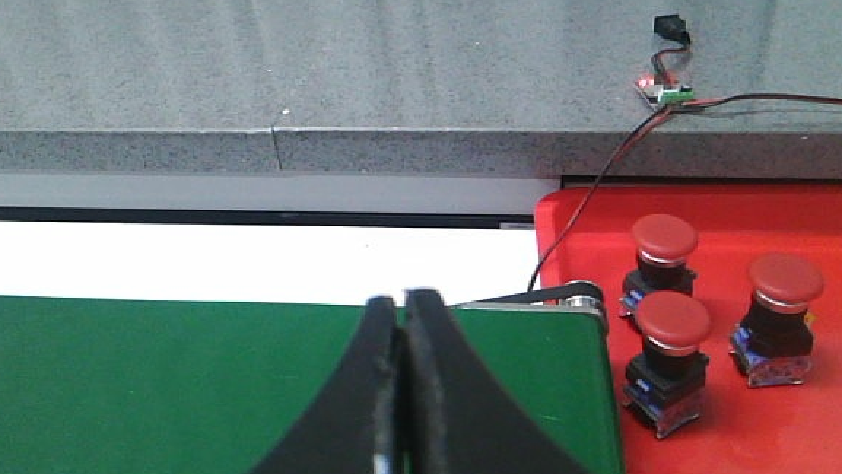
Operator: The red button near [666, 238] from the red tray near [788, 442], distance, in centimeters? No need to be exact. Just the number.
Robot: 12
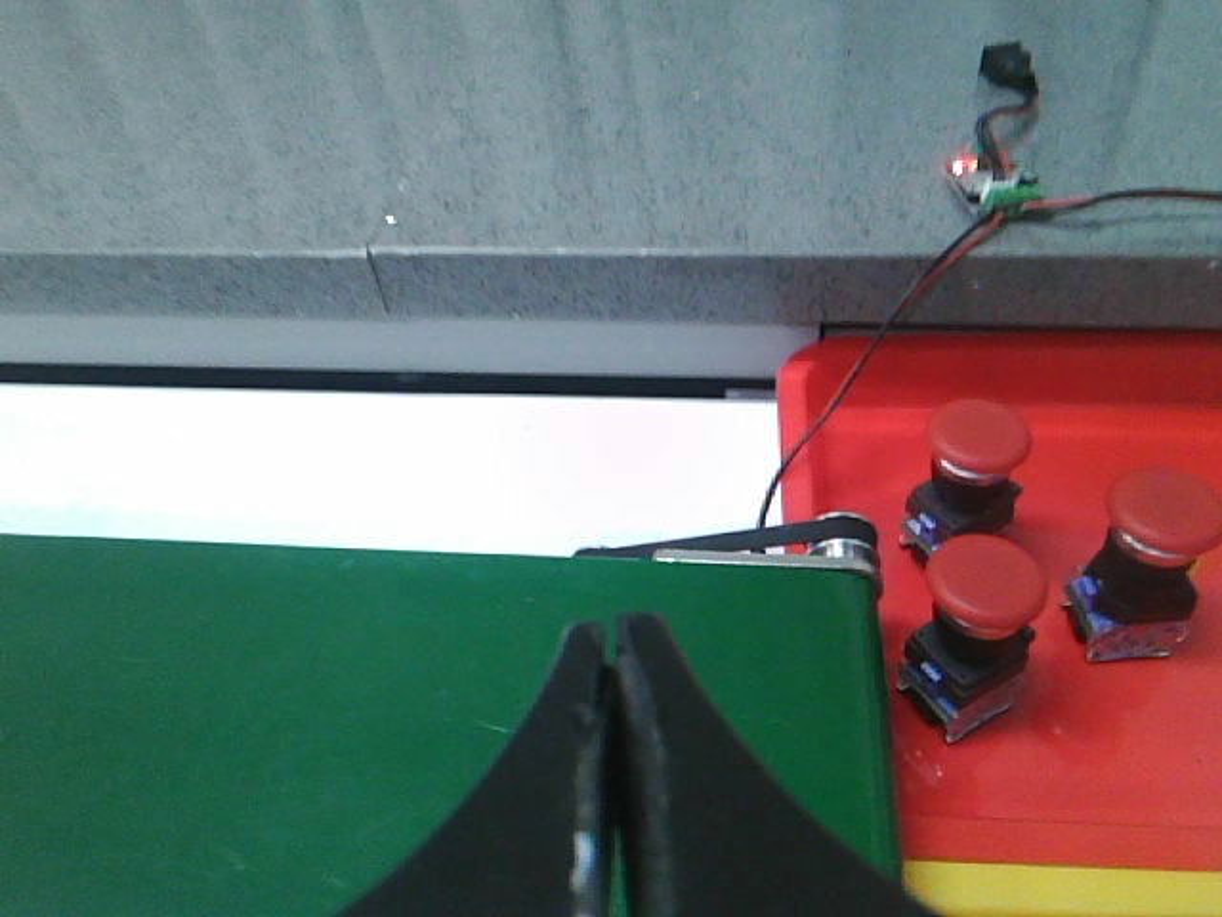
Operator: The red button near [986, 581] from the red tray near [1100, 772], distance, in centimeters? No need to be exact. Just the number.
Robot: 9
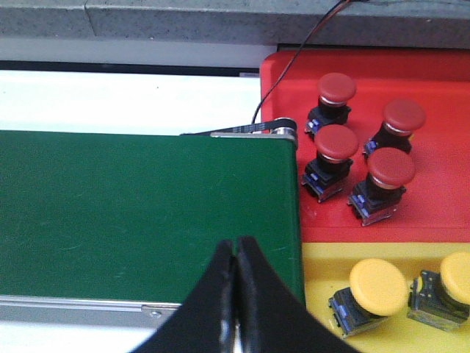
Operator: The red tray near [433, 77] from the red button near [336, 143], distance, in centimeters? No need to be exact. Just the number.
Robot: 24
